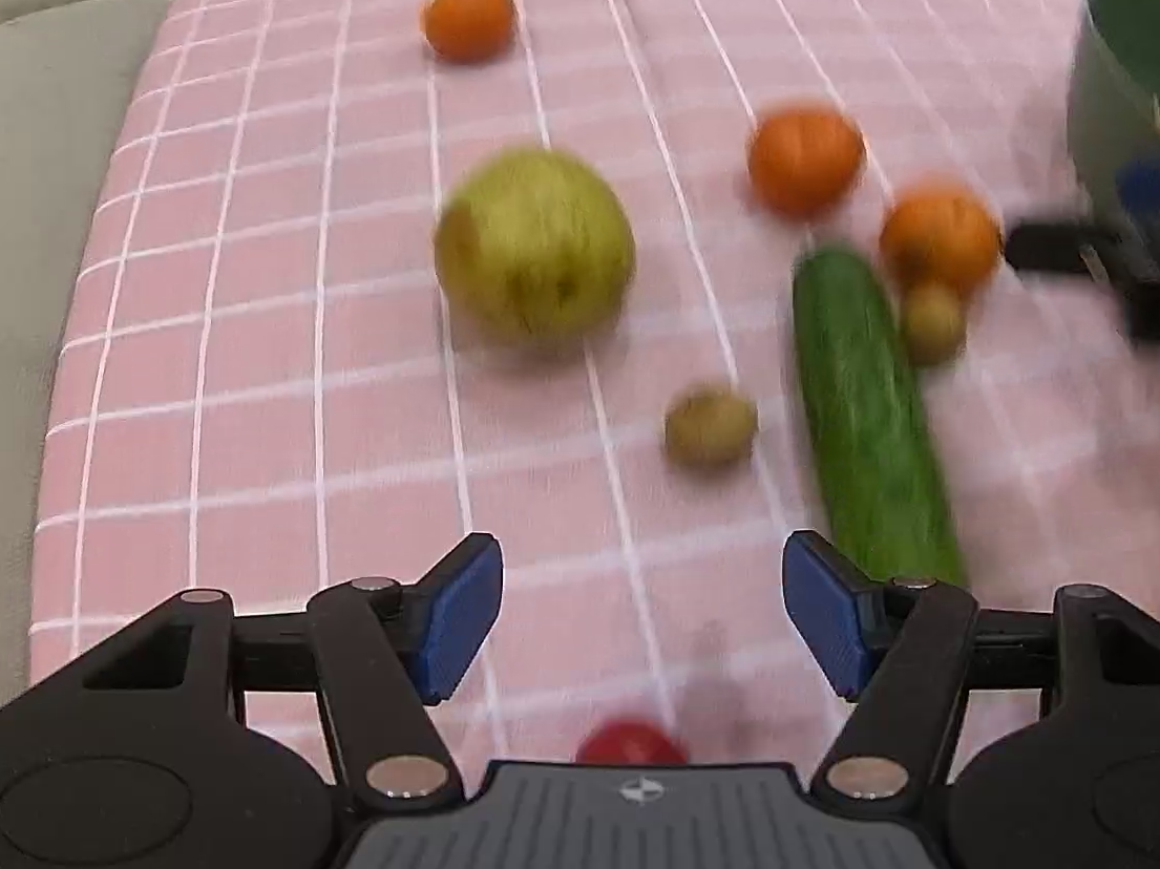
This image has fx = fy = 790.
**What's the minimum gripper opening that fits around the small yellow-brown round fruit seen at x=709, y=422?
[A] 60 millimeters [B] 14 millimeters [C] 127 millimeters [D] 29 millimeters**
[D]

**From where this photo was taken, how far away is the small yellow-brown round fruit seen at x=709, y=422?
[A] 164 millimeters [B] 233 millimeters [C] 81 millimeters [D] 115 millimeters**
[B]

